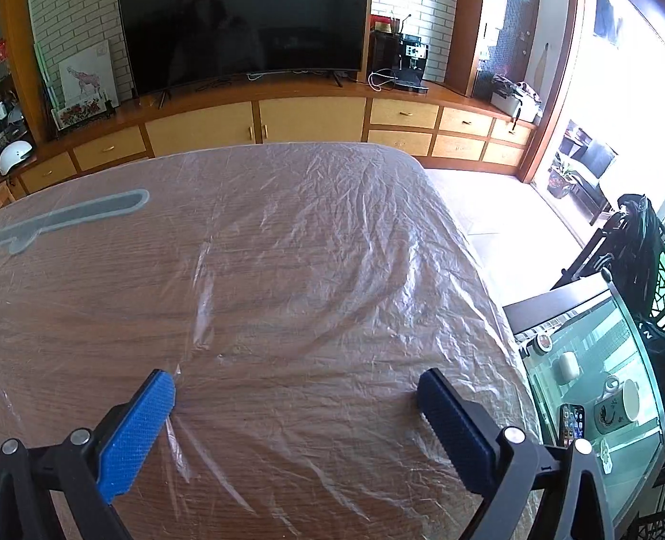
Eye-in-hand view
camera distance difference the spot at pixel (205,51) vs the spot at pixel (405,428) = 97.6 cm
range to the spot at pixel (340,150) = 23.1 cm
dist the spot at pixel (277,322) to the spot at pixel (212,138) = 146.9 cm
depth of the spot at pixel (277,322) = 12.6 cm
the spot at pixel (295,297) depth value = 13.6 cm
